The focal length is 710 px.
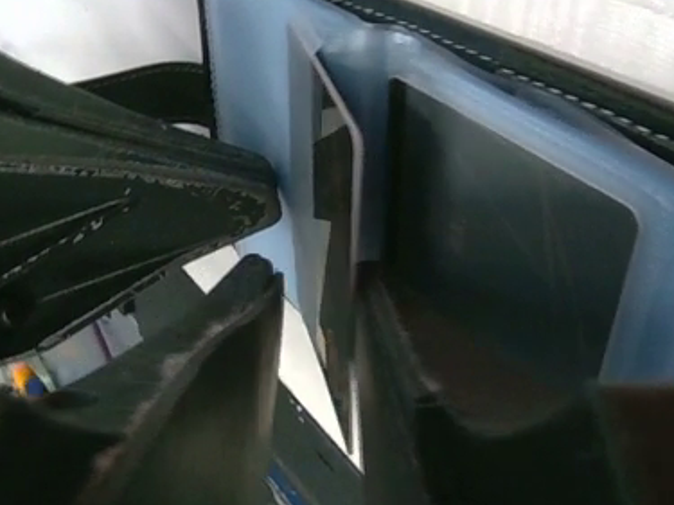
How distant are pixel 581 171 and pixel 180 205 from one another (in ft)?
0.331

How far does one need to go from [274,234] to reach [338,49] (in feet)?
0.226

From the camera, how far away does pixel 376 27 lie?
0.420ft

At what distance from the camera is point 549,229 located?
108 mm

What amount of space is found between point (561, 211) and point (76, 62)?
266 millimetres

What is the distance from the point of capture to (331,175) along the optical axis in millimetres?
142

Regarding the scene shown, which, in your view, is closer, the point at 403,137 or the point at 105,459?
the point at 105,459

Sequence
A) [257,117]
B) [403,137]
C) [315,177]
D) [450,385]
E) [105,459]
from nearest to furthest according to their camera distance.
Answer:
[105,459], [450,385], [403,137], [315,177], [257,117]

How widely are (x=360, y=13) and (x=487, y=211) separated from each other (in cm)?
4.8

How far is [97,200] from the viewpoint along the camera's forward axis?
16.3 cm

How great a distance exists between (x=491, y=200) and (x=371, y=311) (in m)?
0.027

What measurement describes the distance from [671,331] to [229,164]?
4.34 inches

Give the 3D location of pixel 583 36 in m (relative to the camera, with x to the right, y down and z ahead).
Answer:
(0.036, -0.031, 0.100)

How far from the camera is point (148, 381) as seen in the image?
0.080m

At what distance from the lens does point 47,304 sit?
179mm

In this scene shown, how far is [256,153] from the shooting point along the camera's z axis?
0.183 metres

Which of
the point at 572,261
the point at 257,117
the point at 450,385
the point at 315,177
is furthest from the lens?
the point at 257,117

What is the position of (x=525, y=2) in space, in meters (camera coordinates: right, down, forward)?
(0.029, -0.039, 0.106)

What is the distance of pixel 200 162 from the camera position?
6.64 inches

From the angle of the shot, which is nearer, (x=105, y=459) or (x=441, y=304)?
(x=105, y=459)

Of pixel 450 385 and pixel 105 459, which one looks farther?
pixel 450 385

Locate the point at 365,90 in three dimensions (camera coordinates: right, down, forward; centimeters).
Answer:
(0.5, -3.1, 13.2)

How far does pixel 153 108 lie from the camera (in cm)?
20.9
